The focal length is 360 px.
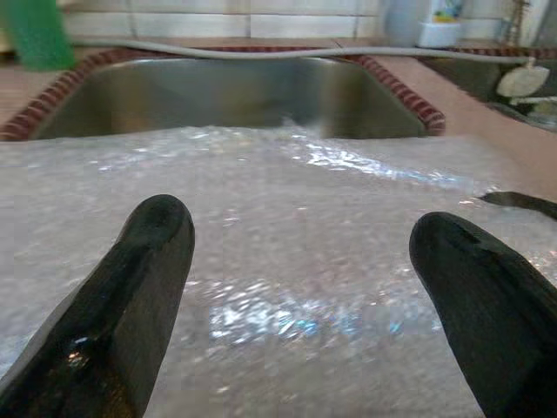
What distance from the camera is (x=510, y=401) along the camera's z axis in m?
0.067

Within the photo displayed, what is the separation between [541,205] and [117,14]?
636 mm

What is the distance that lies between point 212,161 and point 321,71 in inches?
15.72

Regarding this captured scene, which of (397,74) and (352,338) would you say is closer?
(352,338)

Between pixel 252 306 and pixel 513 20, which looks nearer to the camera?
pixel 252 306

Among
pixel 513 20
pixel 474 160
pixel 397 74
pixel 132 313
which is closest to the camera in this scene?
pixel 132 313

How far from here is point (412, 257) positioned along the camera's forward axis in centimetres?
10.6

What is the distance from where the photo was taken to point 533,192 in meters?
0.239

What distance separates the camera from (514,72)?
2.013 ft

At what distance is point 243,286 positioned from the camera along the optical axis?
15.9 cm

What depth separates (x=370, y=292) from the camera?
0.164 meters

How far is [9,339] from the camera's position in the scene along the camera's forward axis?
5.55 inches

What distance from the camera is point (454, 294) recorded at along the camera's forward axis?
0.275ft

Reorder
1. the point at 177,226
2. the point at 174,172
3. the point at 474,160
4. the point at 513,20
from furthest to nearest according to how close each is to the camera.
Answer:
the point at 513,20, the point at 474,160, the point at 174,172, the point at 177,226

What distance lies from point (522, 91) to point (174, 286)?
0.753 m

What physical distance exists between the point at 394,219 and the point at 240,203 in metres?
0.088

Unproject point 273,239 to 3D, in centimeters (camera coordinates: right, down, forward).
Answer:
(-0.3, 1.6, 18.1)

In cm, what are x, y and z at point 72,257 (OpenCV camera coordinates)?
(-10.0, 2.4, 16.8)

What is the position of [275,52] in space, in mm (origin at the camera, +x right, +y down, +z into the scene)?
(-8, -246, 553)

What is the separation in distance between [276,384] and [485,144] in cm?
24.7

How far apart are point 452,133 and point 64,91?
1.409 ft

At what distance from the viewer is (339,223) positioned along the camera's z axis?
0.630ft

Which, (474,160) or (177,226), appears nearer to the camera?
(177,226)
